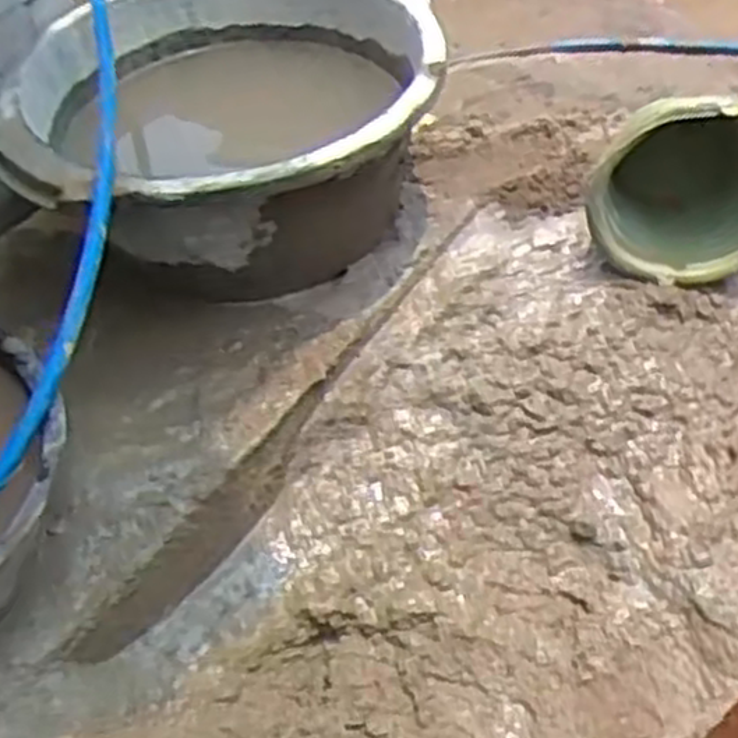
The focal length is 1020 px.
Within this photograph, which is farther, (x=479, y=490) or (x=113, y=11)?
(x=113, y=11)

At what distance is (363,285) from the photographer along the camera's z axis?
1.316 meters

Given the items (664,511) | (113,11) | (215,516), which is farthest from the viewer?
(113,11)

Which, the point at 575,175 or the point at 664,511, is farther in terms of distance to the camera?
the point at 575,175

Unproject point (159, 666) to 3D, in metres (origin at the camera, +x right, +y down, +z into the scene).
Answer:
(-0.216, 0.307, 1.074)

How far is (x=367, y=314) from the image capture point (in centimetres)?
129.2

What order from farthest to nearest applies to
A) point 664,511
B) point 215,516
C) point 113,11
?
point 113,11, point 664,511, point 215,516

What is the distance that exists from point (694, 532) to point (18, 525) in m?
0.758

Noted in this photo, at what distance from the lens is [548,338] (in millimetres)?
1327

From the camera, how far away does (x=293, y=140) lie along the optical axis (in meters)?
1.619

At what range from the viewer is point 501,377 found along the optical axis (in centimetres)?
129.5

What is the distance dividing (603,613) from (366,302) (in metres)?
0.475

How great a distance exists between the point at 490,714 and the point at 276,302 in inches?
21.76

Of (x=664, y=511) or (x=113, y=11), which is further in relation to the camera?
(x=113, y=11)

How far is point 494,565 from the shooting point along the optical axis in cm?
121.9

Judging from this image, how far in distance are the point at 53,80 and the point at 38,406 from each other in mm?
552

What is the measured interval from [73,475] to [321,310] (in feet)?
1.193

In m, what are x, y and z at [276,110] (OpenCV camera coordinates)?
(-0.140, -0.393, 1.558)

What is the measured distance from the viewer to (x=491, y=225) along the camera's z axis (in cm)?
141.4

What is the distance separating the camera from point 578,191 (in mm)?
1445

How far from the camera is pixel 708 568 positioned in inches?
46.50

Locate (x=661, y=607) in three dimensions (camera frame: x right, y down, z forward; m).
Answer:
(0.340, 0.277, 1.182)

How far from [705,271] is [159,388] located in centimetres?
73.0
